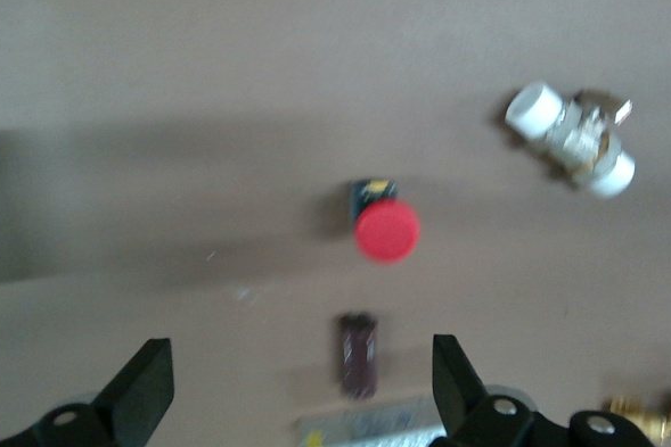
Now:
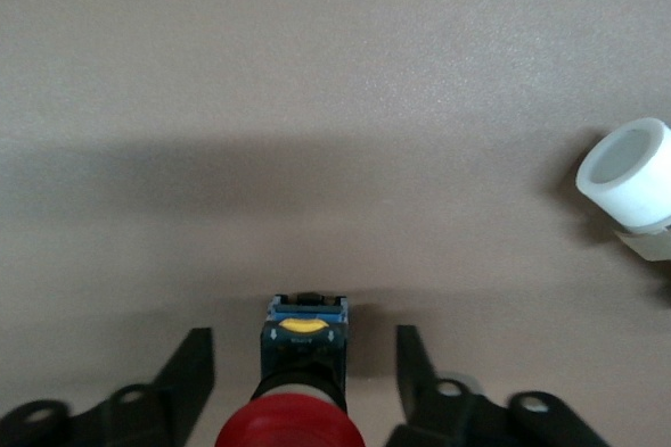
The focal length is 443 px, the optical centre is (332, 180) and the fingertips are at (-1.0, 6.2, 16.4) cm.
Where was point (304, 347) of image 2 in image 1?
[378, 196]
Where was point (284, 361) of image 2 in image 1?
[368, 203]
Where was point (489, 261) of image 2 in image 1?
[462, 161]
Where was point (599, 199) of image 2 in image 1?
[514, 125]
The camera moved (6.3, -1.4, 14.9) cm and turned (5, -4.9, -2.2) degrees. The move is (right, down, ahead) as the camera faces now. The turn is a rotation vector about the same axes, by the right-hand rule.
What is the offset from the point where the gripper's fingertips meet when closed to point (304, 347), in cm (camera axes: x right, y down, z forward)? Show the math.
Match in image 1: (378, 196)
Lens distortion: small
With the camera's turn undone = (378, 196) rotated by (-5, 4.9, 2.2) degrees = (416, 238)
Disparity in x = 416 - 304 = 112 px
Pixels from centre = 416 - 332 = 84 px
Depth = (focal length · move right - pixels from centre · move ahead) / disparity = (443 · 6.3 - 84 · 14.9) / 112 = (2790.9 - 1251.6) / 112 = 1539.3 / 112 = 13.7 cm
Right of the camera = (x - centre x) · depth / focal length = (304 - 332) · 13.7 / 443 = -0.9 cm
Down from the camera = (y - centre y) · depth / focal length = (347 - 180) · 13.7 / 443 = 5.2 cm
From the fingertips = (right, down, depth) - fingertips = (-0.9, 5.2, 13.7) - (-1.0, 6.2, 16.4) = (0.1, -1.0, -2.7) cm
Between the fingers? maybe
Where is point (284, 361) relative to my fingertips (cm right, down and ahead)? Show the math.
Match in image 1: (368, 203)
Lens distortion: small
With the camera's turn undone = (368, 203) rotated by (-5, 4.9, 2.2) degrees = (405, 245)
Disparity in x = 405 - 284 = 121 px
Pixels from centre = 405 - 332 = 73 px
Depth = (focal length · move right - pixels from centre · move ahead) / disparity = (443 · 6.3 - 73 · 14.9) / 121 = (2790.9 - 1087.7) / 121 = 1703.2 / 121 = 14.1 cm
Right of the camera = (x - centre x) · depth / focal length = (284 - 332) · 14.1 / 443 = -1.5 cm
Down from the camera = (y - centre y) · depth / focal length = (361 - 180) · 14.1 / 443 = 5.8 cm
From the fingertips = (right, down, depth) - fingertips = (-1.5, 5.8, 14.1) - (-1.0, 6.2, 16.4) = (-0.5, -0.4, -2.3) cm
Between the fingers? yes
